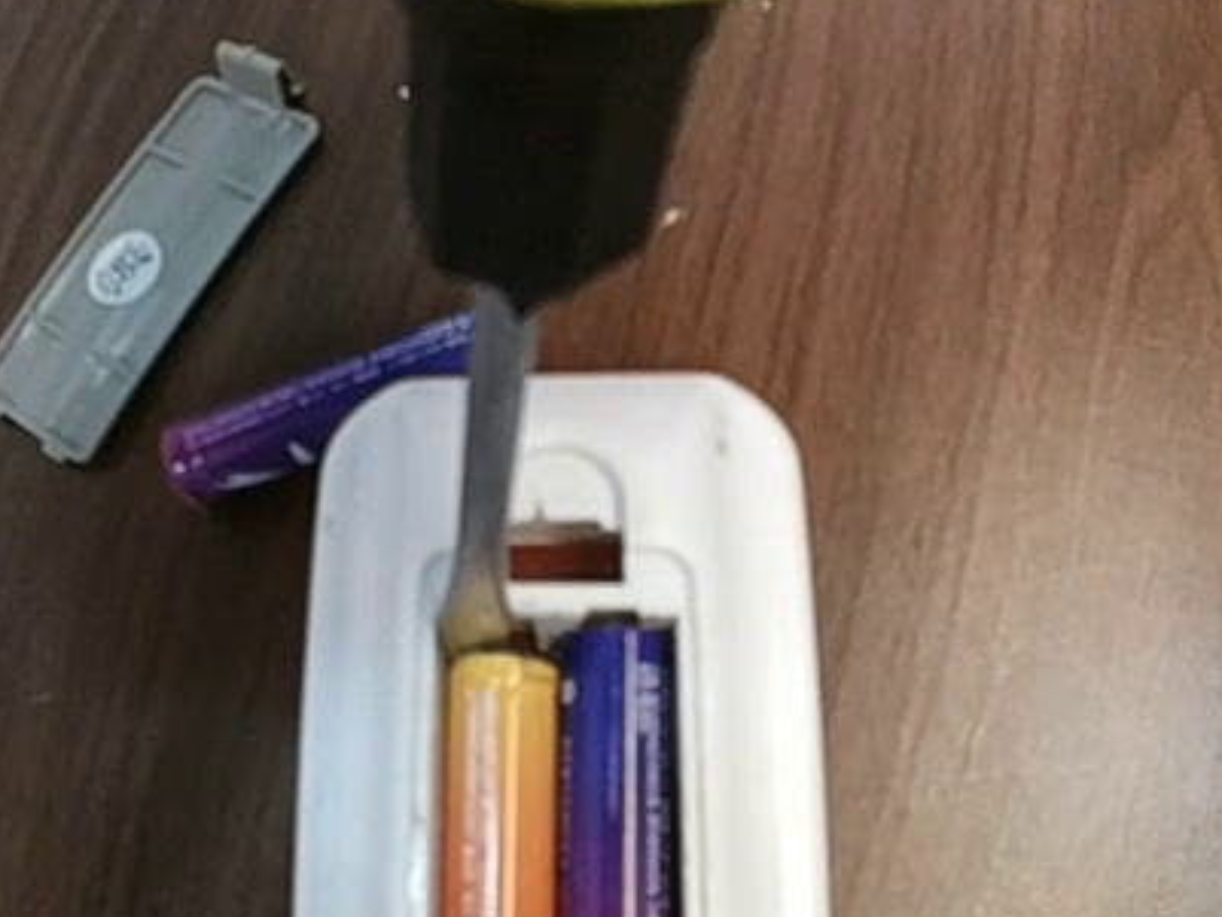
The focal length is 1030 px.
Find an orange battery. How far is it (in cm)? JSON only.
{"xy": [501, 738], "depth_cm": 8.9}
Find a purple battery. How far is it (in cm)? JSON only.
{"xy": [617, 860], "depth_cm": 8.5}
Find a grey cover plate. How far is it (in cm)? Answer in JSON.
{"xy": [190, 193], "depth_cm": 12.9}
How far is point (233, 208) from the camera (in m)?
0.128
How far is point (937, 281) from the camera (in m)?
0.119
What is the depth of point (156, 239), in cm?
12.8
